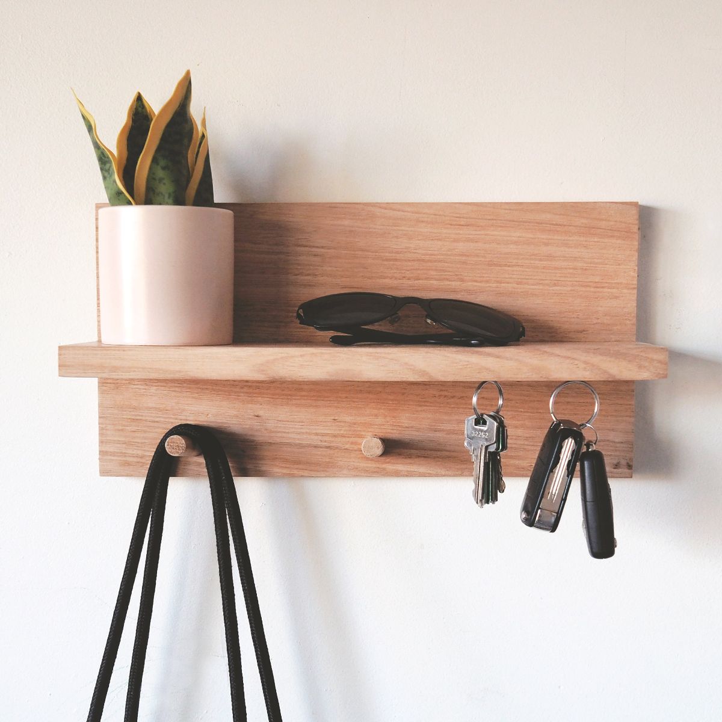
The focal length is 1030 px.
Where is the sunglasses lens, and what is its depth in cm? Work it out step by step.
Position in the image: (348, 309)
Edges: (302, 313), (394, 305)
Span in the image = sqrt((394 - 302)**2 + (313 - 305)**2) = 92 px
True span ~ 5.7 cm
Distance from the camera = focal length * true span / span in the image = 1030 * 5.7 / 92 = 63.8 cm
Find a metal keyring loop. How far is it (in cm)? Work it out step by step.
Position in the image: (568, 384)
Edges: (549, 398), (598, 404)
Span in the image = sqrt((598 - 549)**2 + (404 - 398)**2) = 49 px
True span ~ 3.1 cm
Distance from the camera = focal length * true span / span in the image = 1030 * 3.1 / 49 = 65.2 cm
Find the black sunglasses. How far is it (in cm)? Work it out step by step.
Position in the image: (387, 306)
Edges: (296, 313), (523, 328)
Span in the image = sqrt((523 - 296)**2 + (328 - 313)**2) = 227 px
True span ~ 13.8 cm
Distance from the camera = focal length * true span / span in the image = 1030 * 13.8 / 227 = 62.6 cm
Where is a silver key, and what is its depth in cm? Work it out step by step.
Position in the image: (481, 450)
Edges: (480, 506), (482, 414)
Span in the image = sqrt((482 - 480)**2 + (506 - 414)**2) = 92 px
True span ~ 5.5 cm
Distance from the camera = focal length * true span / span in the image = 1030 * 5.5 / 92 = 61.6 cm
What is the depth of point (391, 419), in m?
0.677
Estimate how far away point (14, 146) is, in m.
0.679
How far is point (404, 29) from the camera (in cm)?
67.4
